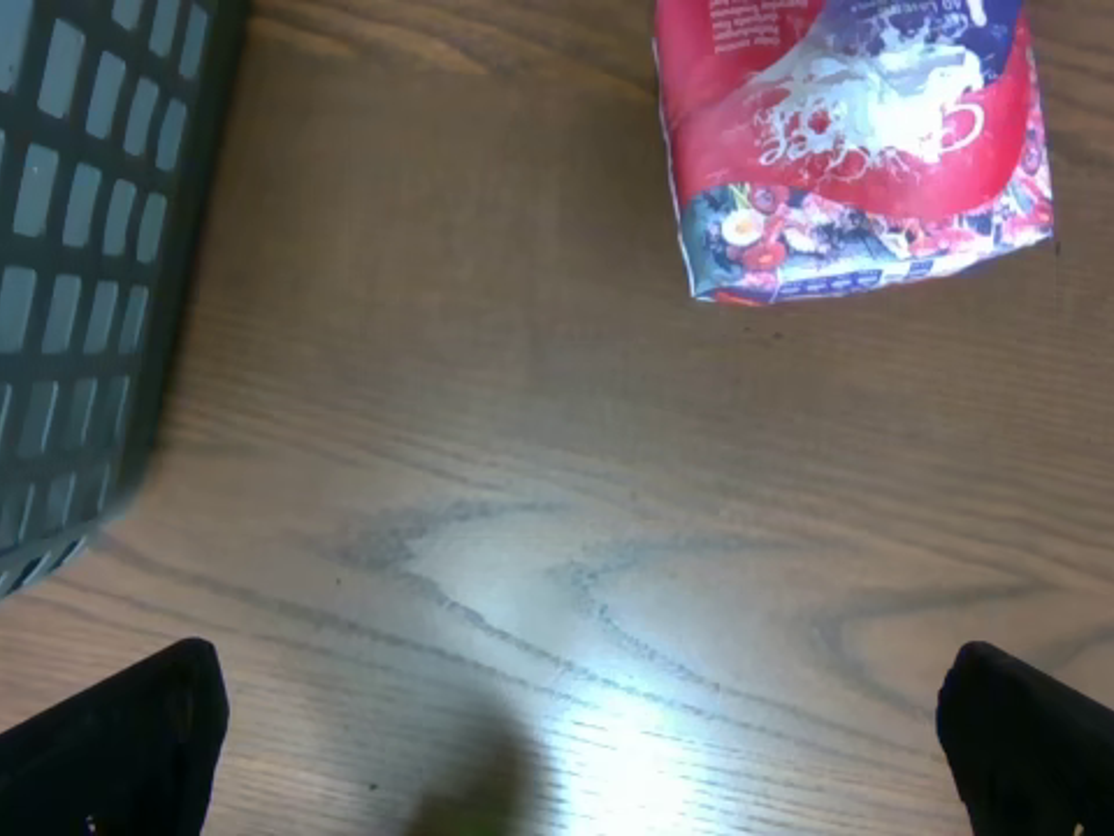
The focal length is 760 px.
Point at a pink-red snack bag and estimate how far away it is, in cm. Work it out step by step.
Pixel: (857, 126)
Edges: (671, 156), (1040, 118)
Apparent span = √((1040 - 671)² + (156 - 118)²) = 371 px
Actual span ≈ 13.3 cm
Distance = focal length × actual span / apparent span = 760 × 13.3 / 371 = 27.2 cm
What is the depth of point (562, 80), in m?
0.33
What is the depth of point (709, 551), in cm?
33.8
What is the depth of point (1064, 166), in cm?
31.9
